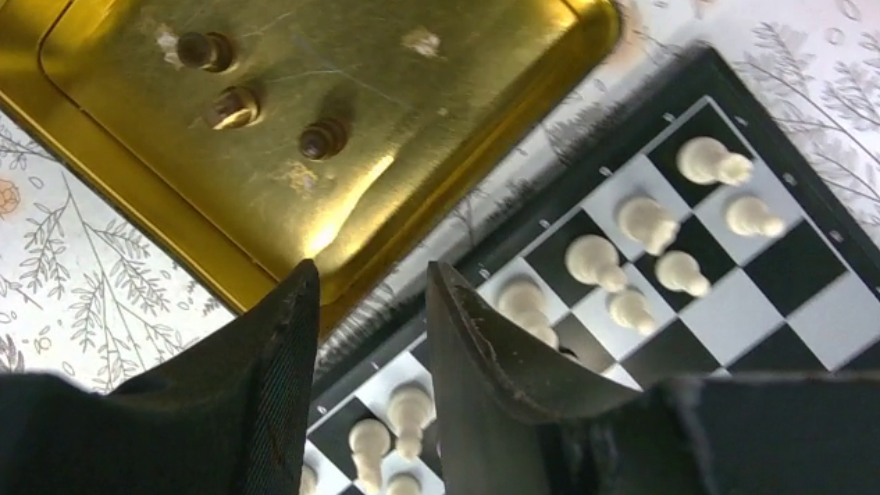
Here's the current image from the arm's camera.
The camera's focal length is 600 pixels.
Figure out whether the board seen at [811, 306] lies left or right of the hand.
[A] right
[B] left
[A] right
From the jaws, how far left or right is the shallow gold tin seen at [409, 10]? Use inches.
Right 0.5 in
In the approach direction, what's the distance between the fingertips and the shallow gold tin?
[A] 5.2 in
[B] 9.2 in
[A] 5.2 in
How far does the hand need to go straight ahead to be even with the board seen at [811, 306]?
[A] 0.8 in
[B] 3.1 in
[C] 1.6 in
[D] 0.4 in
[C] 1.6 in
